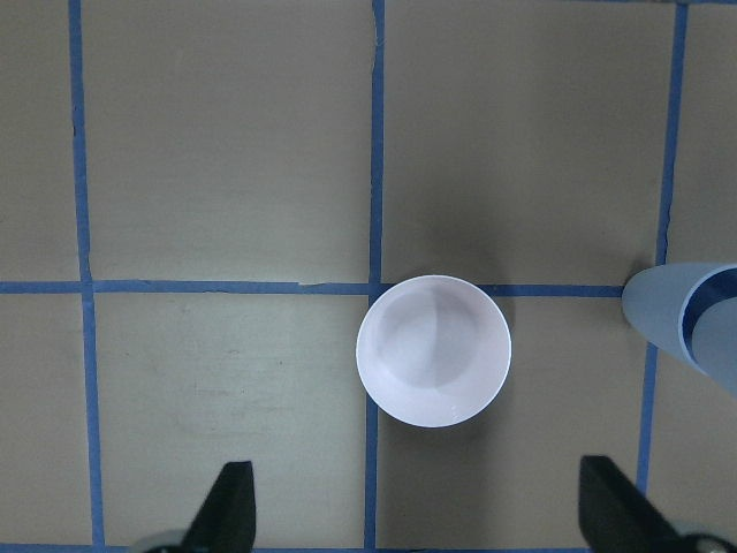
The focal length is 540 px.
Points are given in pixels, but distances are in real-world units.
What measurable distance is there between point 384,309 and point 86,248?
0.812 ft

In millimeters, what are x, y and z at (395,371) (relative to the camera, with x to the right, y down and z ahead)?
(15, 81, 450)

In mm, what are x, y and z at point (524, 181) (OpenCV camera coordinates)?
(119, -75, 436)

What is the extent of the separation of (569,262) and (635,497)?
1.158 ft

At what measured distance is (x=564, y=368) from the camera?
0.46m

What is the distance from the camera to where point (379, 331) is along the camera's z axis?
1.460 ft

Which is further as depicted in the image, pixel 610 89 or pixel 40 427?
pixel 40 427

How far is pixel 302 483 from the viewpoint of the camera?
475 mm

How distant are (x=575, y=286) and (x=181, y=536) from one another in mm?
410

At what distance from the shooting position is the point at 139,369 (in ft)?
1.50

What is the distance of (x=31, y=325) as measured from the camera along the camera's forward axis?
0.45m

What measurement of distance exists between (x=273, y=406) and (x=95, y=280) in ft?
0.59

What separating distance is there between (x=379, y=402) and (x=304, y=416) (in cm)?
8.0

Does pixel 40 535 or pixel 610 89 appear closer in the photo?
pixel 610 89

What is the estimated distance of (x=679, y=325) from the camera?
35.4 cm

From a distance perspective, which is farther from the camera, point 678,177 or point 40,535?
point 40,535

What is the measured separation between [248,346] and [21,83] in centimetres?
27.0

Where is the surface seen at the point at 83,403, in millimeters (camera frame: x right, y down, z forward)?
(-252, 111, 460)

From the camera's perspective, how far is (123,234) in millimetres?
438

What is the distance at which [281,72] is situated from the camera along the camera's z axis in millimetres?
418

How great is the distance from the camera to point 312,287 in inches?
17.61
